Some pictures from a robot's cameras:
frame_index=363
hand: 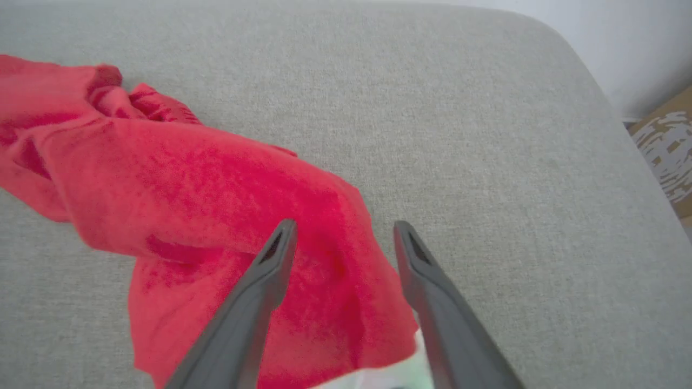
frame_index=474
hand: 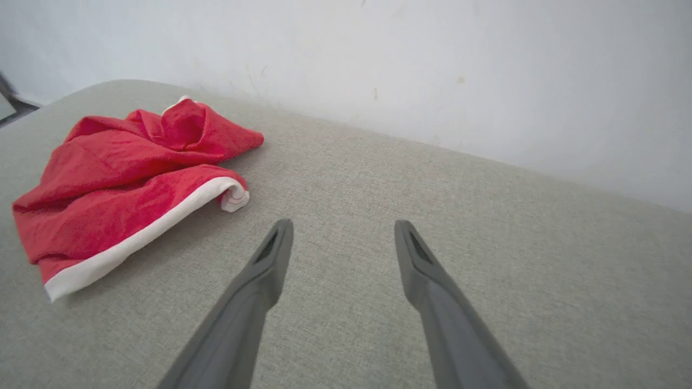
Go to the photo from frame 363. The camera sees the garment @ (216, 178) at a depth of 125 mm.
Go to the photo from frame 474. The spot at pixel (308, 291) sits 184 mm from the camera.
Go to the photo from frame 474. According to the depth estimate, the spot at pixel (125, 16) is 544 mm from the camera.
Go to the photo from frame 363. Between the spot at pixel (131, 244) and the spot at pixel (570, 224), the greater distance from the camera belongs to the spot at pixel (570, 224).
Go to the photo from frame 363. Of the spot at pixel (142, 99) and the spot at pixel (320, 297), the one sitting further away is the spot at pixel (142, 99).
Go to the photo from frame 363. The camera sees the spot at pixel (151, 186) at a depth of 121 mm.
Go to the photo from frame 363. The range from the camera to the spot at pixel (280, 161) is 128 mm.
